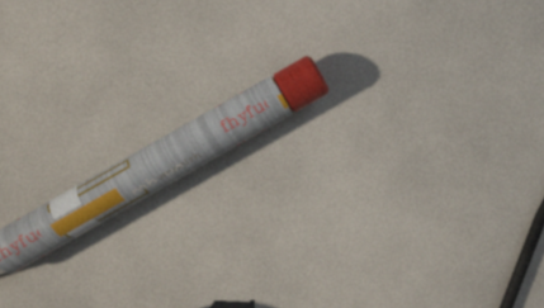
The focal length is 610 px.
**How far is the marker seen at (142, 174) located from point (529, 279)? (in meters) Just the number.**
0.122

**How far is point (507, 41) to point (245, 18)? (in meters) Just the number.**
0.079

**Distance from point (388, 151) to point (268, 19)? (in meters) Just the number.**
0.053

